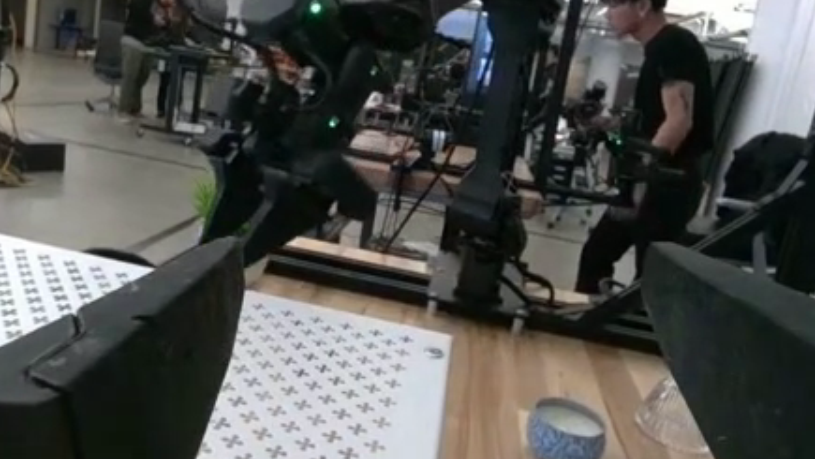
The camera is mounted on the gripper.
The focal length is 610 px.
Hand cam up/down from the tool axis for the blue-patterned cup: down
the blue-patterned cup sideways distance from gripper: right: 12.8 cm
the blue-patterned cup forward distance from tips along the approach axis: 28.4 cm
